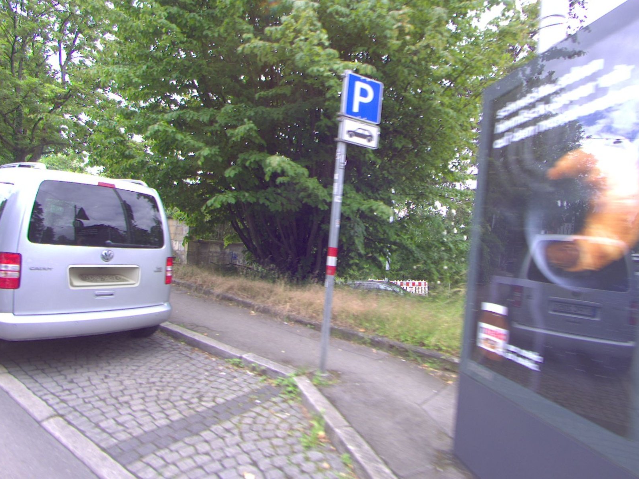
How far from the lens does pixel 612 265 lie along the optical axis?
65.8 inches

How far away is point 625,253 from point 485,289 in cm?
93

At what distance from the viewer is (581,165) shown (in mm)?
1880

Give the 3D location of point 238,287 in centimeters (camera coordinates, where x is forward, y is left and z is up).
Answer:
(713, 145, -83)

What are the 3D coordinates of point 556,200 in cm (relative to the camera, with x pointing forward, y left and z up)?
(202, -125, 20)

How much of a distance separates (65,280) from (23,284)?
30cm

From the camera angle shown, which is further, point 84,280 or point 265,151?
point 265,151

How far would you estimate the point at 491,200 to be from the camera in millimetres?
2583

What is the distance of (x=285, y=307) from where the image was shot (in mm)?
6191

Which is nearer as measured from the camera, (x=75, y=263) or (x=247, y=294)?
(x=75, y=263)

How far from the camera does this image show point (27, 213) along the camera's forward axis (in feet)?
12.0

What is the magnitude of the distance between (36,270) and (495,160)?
12.8 ft

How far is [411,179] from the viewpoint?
30.6 ft

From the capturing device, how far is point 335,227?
26.5ft

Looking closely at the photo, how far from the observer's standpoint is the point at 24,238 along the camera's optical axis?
3634 millimetres

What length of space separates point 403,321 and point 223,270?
17.6 ft

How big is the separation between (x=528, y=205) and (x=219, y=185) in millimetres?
7668

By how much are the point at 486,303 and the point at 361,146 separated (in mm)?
2086

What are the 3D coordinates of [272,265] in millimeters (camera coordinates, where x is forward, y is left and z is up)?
(9301, 1086, -596)

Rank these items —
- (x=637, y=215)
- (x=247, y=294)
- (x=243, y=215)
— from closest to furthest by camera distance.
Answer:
1. (x=637, y=215)
2. (x=247, y=294)
3. (x=243, y=215)

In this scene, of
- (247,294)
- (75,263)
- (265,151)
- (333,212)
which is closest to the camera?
(75,263)

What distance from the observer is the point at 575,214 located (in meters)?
1.88

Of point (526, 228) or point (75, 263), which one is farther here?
point (75, 263)
